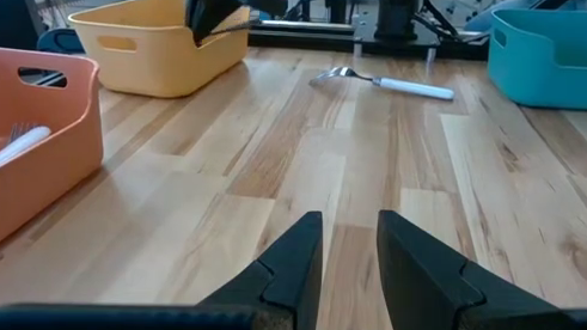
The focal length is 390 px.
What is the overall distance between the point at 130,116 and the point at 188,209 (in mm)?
174

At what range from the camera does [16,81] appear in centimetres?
32.3

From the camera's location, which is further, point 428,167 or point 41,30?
point 41,30

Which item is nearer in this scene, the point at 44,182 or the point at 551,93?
the point at 44,182

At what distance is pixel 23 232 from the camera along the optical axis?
9.94 inches

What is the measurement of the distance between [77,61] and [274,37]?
0.356 m

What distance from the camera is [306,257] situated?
7.5 centimetres

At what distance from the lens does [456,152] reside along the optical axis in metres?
0.330

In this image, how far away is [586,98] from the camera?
0.378 metres

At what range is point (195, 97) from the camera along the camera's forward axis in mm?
438

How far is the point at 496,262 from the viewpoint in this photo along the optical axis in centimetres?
22.1

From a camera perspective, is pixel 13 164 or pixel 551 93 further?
pixel 551 93

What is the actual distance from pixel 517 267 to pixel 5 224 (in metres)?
0.302

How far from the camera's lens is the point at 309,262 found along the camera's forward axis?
7.2cm

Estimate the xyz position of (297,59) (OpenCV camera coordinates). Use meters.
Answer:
(0.006, -0.152, 0.557)

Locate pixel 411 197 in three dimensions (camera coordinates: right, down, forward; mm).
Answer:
(86, 24, 276)

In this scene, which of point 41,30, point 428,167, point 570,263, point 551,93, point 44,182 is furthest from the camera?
point 41,30

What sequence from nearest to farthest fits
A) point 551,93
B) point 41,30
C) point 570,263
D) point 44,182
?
point 570,263, point 44,182, point 551,93, point 41,30

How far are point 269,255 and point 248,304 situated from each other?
0.062 ft

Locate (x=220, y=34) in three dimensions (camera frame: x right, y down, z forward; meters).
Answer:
(-0.086, -0.156, 0.465)

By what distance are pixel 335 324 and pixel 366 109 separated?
263 millimetres

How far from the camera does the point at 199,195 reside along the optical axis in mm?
284

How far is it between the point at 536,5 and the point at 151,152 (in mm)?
517
